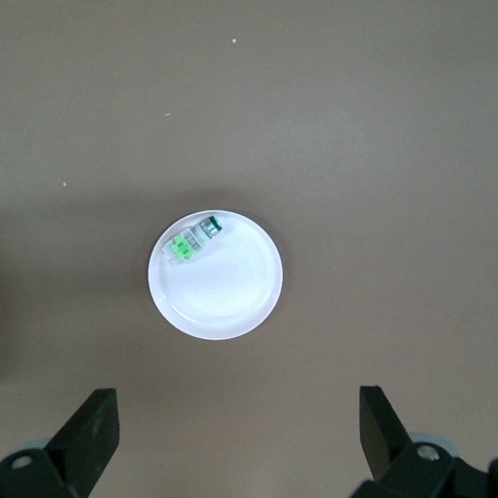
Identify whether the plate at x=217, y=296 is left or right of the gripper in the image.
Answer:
It's left for the plate at x=217, y=296.
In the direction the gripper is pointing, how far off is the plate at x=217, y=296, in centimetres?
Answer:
About 41.6 centimetres along the axis.
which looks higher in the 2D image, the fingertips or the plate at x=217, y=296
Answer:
In the 2D image, the plate at x=217, y=296 appears higher than the fingertips.
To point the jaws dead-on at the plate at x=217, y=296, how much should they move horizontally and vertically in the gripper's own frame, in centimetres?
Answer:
Shift 5.4 centimetres to the left and 6.1 centimetres down.
